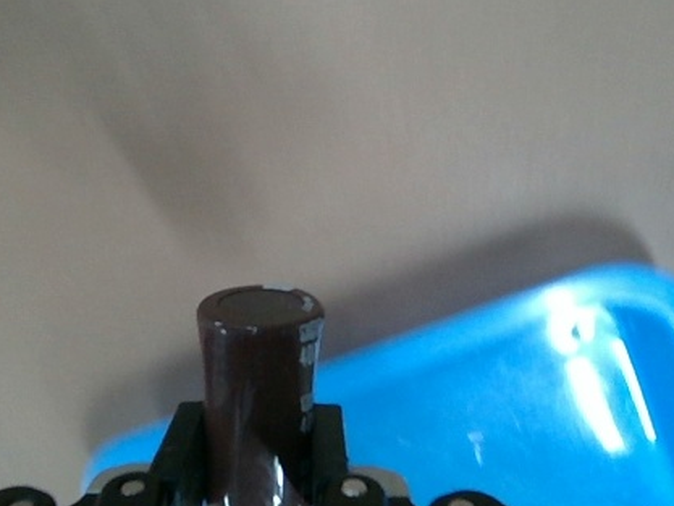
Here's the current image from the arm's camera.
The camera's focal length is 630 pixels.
Tell me the distance between the camera and point column 249, row 188. A rough figure will do. Answer: approx. 0.25 meters
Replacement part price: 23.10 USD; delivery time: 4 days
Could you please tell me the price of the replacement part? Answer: 23.10 USD
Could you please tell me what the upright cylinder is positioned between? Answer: The cylinder is between the two black fingers of the gripper.
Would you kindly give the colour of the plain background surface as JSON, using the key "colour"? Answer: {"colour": "greyish beige"}
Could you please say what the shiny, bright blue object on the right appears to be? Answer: It appears to be a blue plastic container or tray with a rounded corner.
